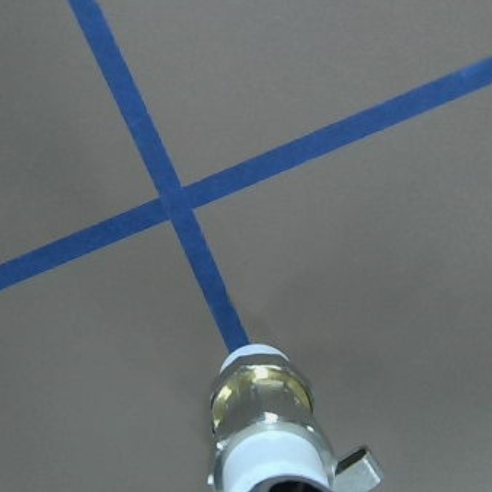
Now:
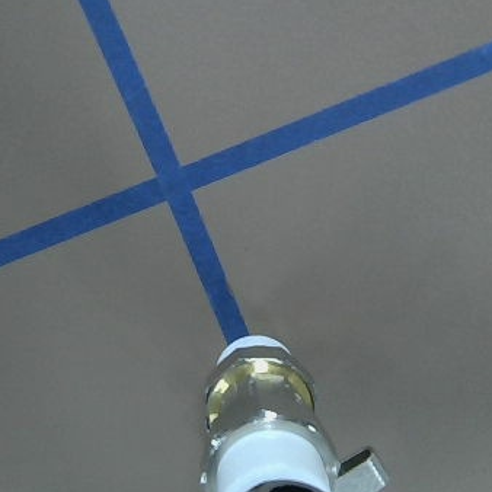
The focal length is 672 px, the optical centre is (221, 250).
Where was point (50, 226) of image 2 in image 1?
[60, 245]
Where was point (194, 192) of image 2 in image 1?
[195, 211]
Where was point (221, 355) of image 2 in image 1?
[224, 364]
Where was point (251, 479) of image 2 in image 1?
[253, 478]
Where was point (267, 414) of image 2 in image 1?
[268, 416]
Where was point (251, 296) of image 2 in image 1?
[250, 307]
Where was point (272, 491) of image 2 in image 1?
[272, 489]
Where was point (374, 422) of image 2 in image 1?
[370, 424]
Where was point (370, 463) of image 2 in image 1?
[365, 461]
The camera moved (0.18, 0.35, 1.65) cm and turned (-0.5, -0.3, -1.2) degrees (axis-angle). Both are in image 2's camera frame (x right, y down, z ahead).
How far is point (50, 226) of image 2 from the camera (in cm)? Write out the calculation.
Match in image 1: (60, 245)
Lens distortion: small
Without the rotation = (60, 245) rotated by (0.5, 0.3, 1.2) degrees = (64, 236)
Shift in x = 64 - 50 = 14 px
Pixels from centre = 64 - 221 = -157 px
Depth = (focal length · move right - pixels from centre · move ahead) / shift = (672 · 0.18 - (-157) · 1.65) / 14 = (120.96 - (-259.05)) / 14 = 380.01 / 14 = 27.1 cm
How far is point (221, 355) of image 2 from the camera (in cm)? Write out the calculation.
Match in image 1: (224, 364)
Lens distortion: small
Without the rotation = (224, 364) rotated by (0.5, 0.3, 1.2) degrees = (225, 358)
Shift in x = 225 - 221 = 4 px, too small to triangulate
Estimated depth ≈ 26.8 cm
